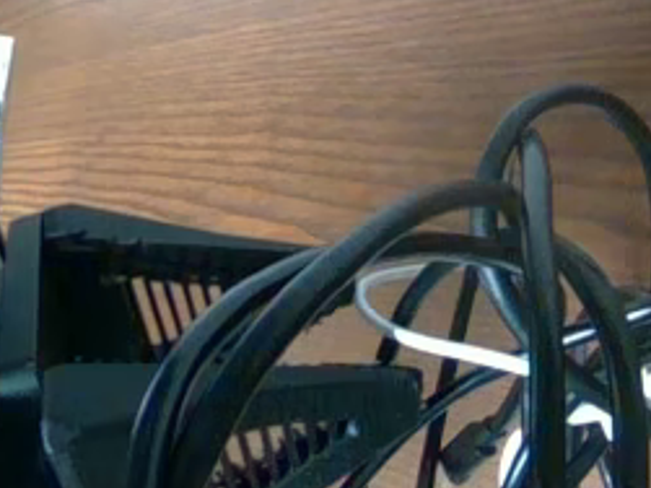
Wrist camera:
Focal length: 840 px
Relative to the point at (613, 167), how far back does the point at (400, 42) sit?
Roughly 8.6 centimetres
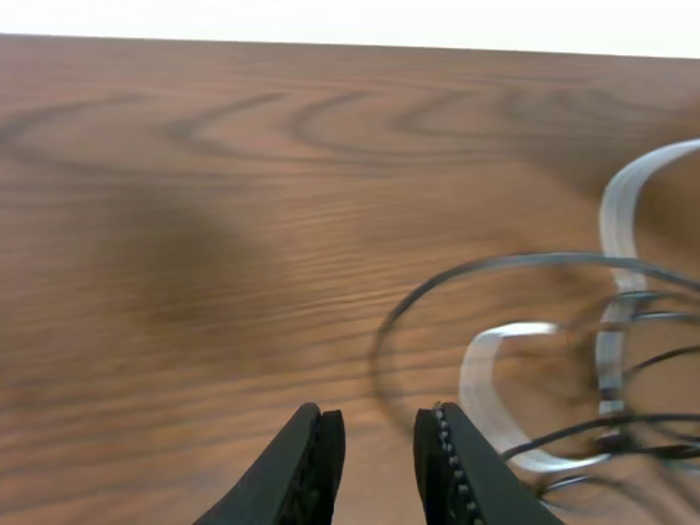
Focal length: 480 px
Relative to the point at (130, 442), how far back does the point at (503, 24) sit?
Roughly 24.6 centimetres
